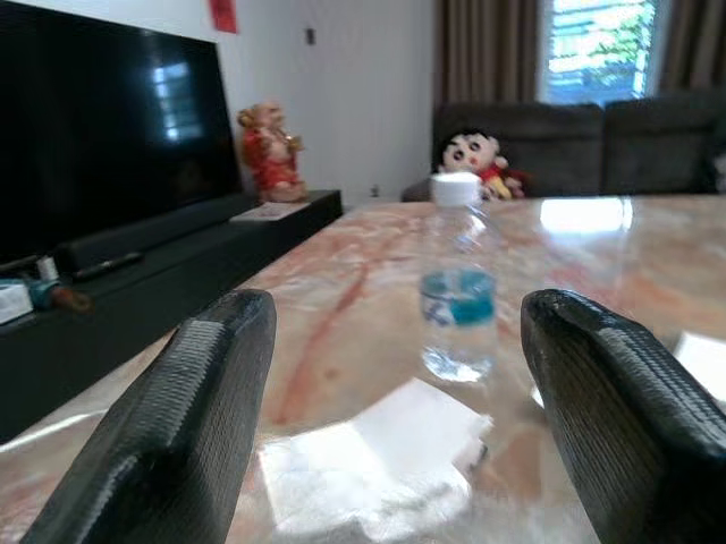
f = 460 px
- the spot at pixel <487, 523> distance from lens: 20cm
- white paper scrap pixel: <386, 453>
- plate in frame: nope
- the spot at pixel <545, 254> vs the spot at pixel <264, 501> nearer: the spot at pixel <264, 501>
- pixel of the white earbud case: can't see any white earbud case
